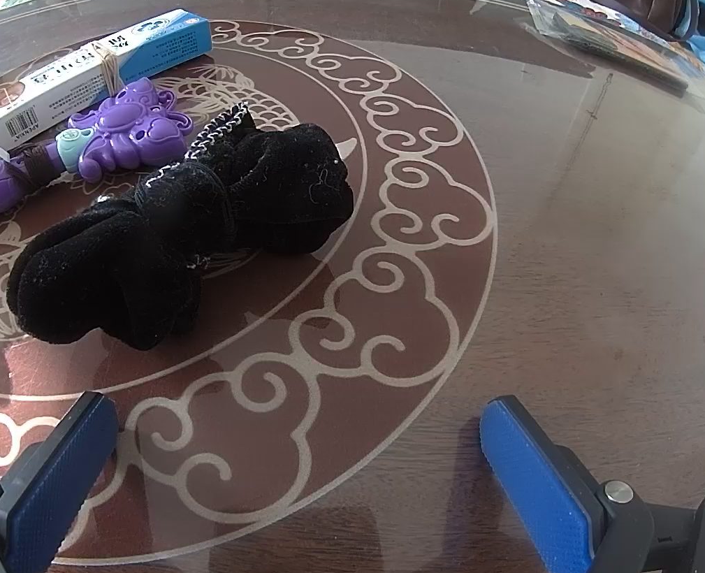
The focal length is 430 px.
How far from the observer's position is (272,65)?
0.22m

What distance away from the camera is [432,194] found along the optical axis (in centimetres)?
17.0

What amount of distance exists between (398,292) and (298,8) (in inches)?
10.35

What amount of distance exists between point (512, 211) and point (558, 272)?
33mm

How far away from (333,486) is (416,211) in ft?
0.34

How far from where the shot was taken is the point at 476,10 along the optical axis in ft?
1.06

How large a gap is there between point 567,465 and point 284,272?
10.2 centimetres

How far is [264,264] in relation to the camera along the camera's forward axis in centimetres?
14.2

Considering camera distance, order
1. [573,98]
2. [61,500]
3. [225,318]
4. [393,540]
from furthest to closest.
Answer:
[573,98] > [225,318] > [393,540] > [61,500]

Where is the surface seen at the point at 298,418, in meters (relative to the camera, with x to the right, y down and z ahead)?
(-0.014, 0.037, 0.114)

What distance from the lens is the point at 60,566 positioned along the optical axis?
0.08m

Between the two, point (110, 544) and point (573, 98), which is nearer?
point (110, 544)

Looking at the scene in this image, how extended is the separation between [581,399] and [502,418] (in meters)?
0.04

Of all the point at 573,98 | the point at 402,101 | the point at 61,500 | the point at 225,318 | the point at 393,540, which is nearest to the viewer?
the point at 61,500

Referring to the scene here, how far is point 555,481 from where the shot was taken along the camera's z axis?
7.6cm

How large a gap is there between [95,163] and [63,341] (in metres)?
0.09

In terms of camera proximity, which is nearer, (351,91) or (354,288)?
(354,288)

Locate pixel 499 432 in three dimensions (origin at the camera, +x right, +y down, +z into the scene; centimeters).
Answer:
(4.0, 3.8, 10.5)

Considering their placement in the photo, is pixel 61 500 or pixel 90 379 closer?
pixel 61 500

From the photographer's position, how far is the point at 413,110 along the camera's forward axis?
20.5cm

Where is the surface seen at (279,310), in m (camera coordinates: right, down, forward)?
(-0.022, 0.008, 0.132)

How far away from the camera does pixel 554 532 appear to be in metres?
0.07

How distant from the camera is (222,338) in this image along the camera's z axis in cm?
12.5
